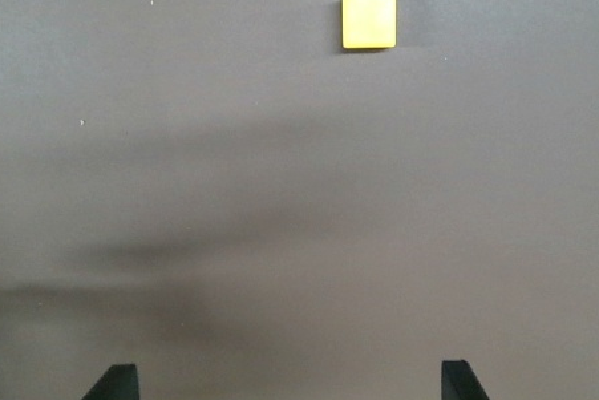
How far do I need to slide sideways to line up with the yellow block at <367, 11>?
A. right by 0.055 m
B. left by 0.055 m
A
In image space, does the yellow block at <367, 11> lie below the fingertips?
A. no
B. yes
A
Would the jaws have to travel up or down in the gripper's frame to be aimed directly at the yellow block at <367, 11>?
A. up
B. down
A
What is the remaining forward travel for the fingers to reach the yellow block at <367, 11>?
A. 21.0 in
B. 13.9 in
B
